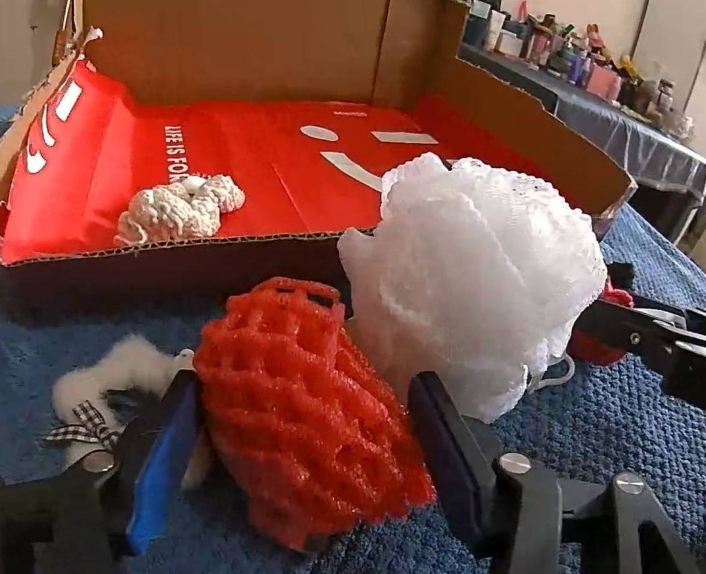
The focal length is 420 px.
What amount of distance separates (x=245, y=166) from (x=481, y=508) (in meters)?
0.24

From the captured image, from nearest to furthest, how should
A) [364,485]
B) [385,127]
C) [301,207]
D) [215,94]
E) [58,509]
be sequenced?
[58,509], [364,485], [301,207], [215,94], [385,127]

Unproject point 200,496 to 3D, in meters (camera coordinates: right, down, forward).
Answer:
(-0.045, 0.065, 0.110)

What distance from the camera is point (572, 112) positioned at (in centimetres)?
84.3

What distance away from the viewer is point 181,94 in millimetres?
320

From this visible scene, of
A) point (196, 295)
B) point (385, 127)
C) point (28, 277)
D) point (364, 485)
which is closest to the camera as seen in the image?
point (364, 485)

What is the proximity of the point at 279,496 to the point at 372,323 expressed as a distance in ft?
0.17

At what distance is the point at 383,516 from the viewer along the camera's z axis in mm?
98

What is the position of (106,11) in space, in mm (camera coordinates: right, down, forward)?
(-194, -226, 239)

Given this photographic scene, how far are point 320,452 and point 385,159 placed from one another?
265mm

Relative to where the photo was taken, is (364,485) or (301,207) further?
(301,207)

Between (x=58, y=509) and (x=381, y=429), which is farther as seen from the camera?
(x=381, y=429)

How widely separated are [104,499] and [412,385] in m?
0.08

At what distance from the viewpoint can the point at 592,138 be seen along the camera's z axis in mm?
920

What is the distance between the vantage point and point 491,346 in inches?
4.19

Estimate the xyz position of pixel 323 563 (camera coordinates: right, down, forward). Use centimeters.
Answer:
(-0.6, 8.2, 10.4)

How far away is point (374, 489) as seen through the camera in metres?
0.10

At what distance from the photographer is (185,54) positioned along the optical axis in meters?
0.30

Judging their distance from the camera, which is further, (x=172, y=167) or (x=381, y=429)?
(x=172, y=167)

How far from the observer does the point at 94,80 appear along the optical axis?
25.7 centimetres

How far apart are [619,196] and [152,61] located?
38.0cm

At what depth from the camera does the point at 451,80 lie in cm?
37.9

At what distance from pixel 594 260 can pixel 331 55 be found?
331mm
